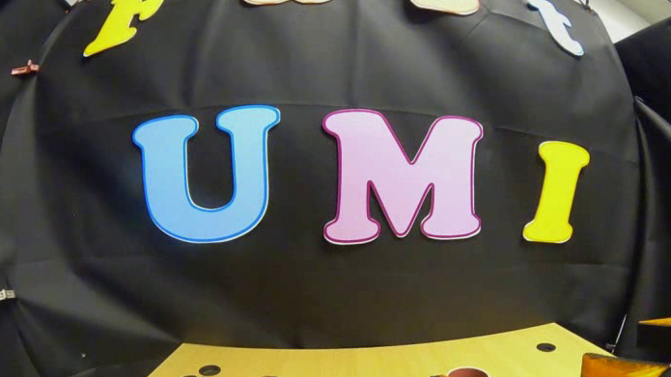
I'd like the distance from the camera to the spot at pixel x=386, y=327.
Options: 4.750 m | 2.442 m | 0.645 m | 1.255 m

0.645 m

Camera distance of the spot at pixel x=486, y=369?
Options: 0.223 m | 1.035 m | 0.481 m

0.481 m

Can you tell how far the spot at pixel x=327, y=349 is from the camera?
Options: 0.643 m | 1.007 m

0.643 m

Calculate the distance from the spot at pixel x=224, y=81 to the spot at pixel x=408, y=293.
Options: 0.314 m | 0.145 m | 1.470 m | 0.680 m

0.680 m

please estimate depth for the spot at pixel x=224, y=81
Options: 1.411 m | 0.617 m | 0.933 m

0.617 m

What distance is the spot at pixel x=497, y=320 from the camera at?
Options: 0.653 m | 1.034 m | 1.639 m

0.653 m

What is the distance between the camera and the spot at pixel x=203, y=218?
Options: 0.597 m | 0.161 m | 0.310 m | 1.150 m

0.597 m

What is the Euclidean distance between the spot at pixel x=486, y=369 and the spot at pixel x=497, y=320?
Options: 0.207 m | 0.431 m | 0.895 m

0.207 m

